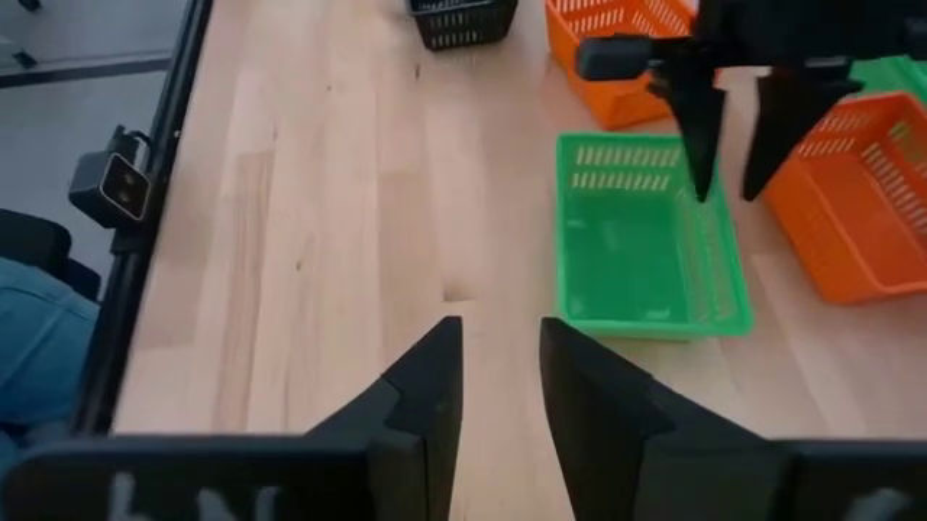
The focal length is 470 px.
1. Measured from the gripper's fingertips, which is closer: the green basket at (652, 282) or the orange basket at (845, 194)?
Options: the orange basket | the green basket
the green basket
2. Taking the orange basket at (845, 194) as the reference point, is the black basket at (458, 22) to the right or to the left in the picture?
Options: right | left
left
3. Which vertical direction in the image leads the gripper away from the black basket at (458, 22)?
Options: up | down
down
